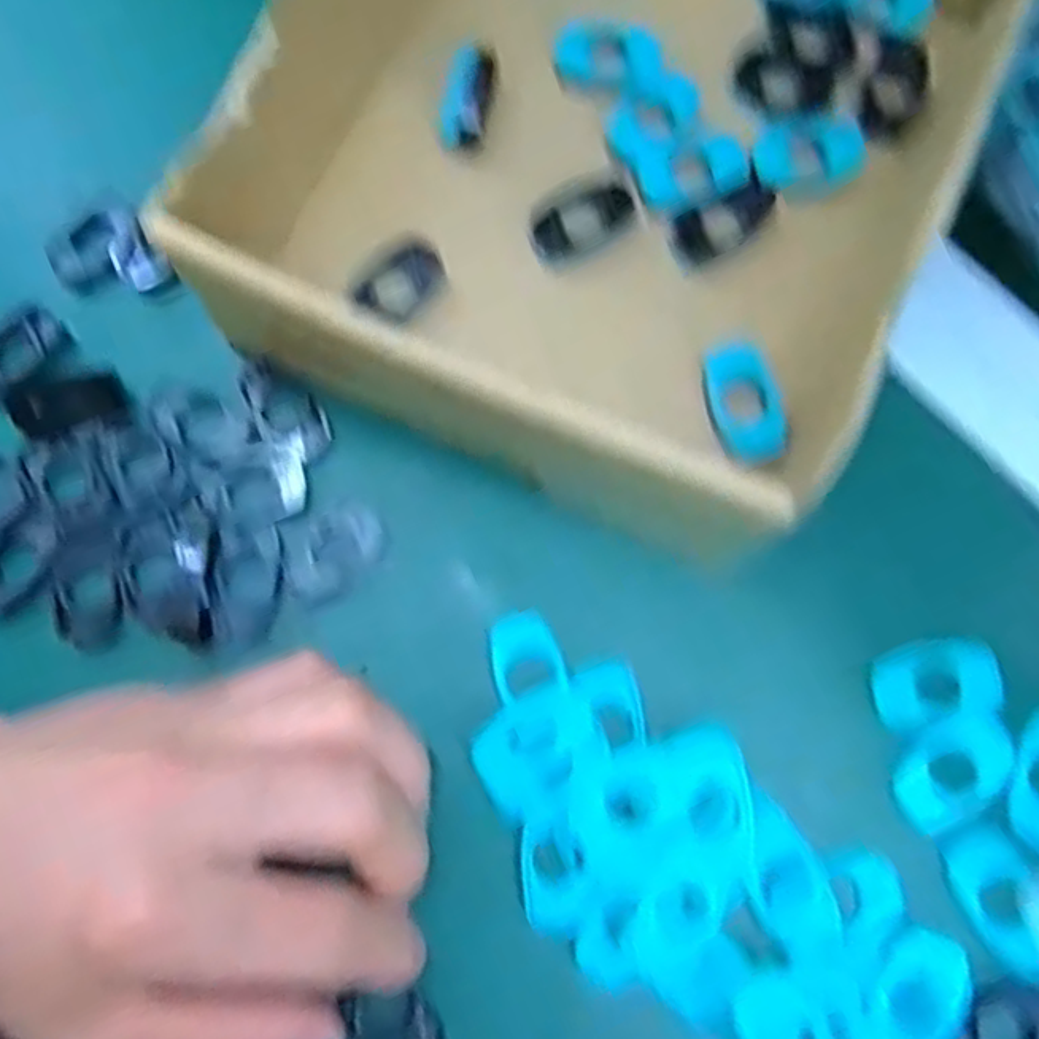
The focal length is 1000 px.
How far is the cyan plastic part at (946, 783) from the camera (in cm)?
25.9
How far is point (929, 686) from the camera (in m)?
0.266
